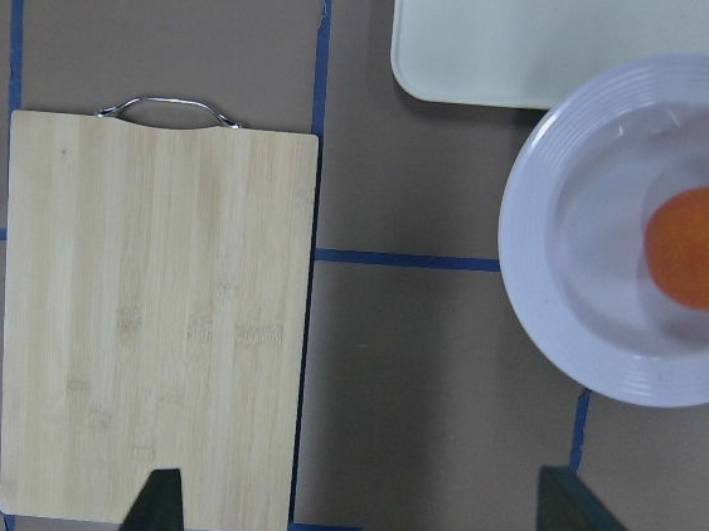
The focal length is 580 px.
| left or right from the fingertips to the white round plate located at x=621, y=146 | Right. |
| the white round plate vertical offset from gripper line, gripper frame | Up by 12.0 centimeters. |
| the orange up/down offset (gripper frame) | Up by 5.6 centimeters. |
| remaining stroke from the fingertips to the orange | 26.5 centimeters. |
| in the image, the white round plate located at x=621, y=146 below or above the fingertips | Above. |
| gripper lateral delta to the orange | Right by 24.7 centimeters. |
